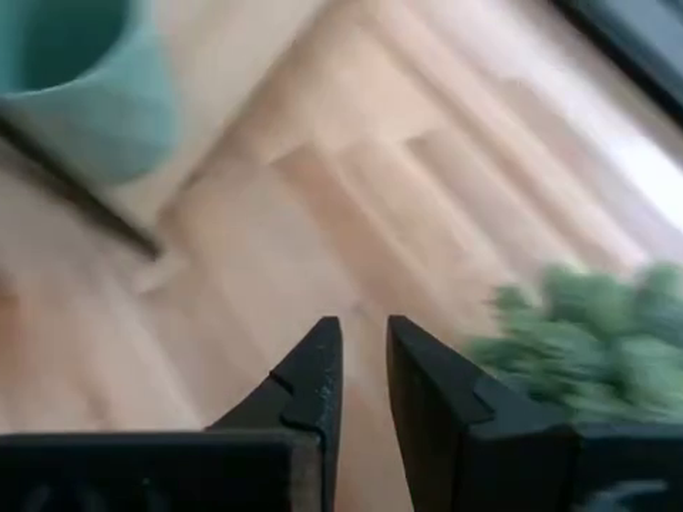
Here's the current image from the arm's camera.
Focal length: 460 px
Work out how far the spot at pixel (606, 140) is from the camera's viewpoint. 0.363 m.
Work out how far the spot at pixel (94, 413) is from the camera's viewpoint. 0.278 m.
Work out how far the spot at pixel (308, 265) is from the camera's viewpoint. 0.316 m.
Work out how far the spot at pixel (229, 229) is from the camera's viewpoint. 0.320 m.
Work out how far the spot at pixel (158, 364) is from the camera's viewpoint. 0.289 m.
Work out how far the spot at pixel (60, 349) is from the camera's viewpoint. 0.287 m.
